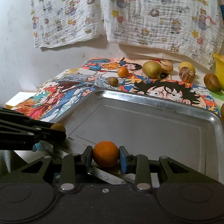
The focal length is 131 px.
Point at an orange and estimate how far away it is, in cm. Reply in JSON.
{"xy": [106, 154], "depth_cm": 13.4}
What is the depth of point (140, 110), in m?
0.26
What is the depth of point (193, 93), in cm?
29.4
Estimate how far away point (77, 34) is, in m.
0.52
